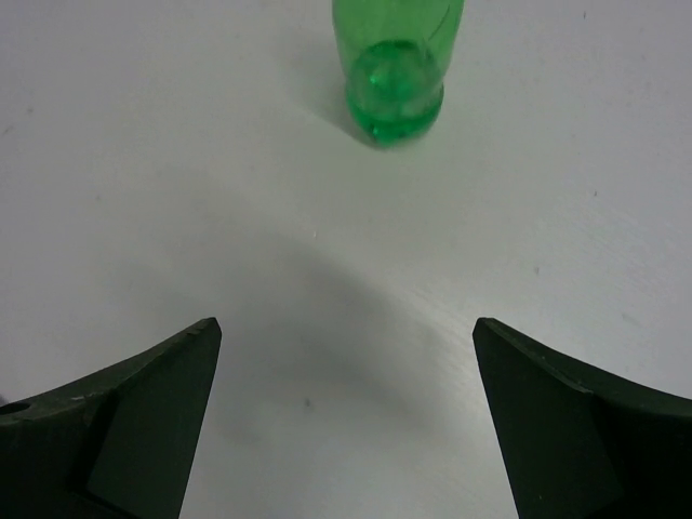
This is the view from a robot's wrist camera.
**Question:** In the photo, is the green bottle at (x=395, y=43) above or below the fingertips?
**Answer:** Above.

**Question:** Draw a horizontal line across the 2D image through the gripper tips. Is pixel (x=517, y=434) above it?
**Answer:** No.

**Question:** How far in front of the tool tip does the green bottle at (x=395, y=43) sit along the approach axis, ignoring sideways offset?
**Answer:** About 12.4 centimetres.

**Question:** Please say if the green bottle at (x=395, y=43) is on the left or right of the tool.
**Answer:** Right.

